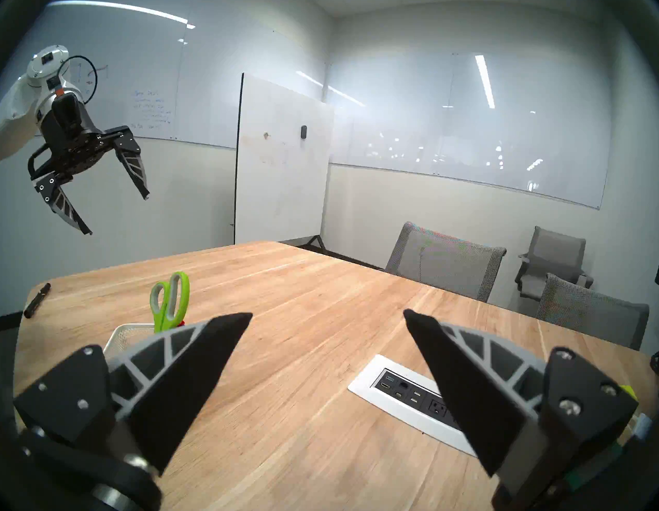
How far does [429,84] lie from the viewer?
223.5 cm

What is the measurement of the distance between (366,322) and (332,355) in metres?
0.160

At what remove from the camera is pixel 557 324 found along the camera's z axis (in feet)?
2.372

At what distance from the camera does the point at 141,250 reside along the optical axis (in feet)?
5.977

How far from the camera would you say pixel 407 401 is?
0.395m

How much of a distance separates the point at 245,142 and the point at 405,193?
1631 mm

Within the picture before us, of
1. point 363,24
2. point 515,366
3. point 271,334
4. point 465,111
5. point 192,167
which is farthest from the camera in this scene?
point 363,24

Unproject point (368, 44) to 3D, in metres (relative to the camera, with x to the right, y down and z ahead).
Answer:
(0.444, -2.347, 2.486)

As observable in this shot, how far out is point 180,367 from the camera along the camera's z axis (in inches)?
2.67

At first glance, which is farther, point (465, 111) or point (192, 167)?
point (465, 111)

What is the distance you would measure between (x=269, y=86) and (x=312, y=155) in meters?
0.828

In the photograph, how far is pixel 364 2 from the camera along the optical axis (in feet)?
7.345

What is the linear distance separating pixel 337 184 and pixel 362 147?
52.7 cm

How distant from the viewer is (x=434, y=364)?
8.8 centimetres

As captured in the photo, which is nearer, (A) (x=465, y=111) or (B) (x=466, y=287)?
(B) (x=466, y=287)

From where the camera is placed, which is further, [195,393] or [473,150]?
[473,150]

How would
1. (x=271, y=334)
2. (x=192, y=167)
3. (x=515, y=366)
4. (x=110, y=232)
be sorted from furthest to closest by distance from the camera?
(x=192, y=167) → (x=110, y=232) → (x=271, y=334) → (x=515, y=366)

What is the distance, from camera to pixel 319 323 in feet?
1.921

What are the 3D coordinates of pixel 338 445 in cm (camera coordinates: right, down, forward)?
(1.2, 25.2, 31.1)

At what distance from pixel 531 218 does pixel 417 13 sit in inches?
91.82

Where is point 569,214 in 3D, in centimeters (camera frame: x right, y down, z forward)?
(199.3, -33.4, 176.9)

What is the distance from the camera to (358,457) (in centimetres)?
29.5

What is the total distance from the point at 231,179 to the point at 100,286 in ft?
6.295
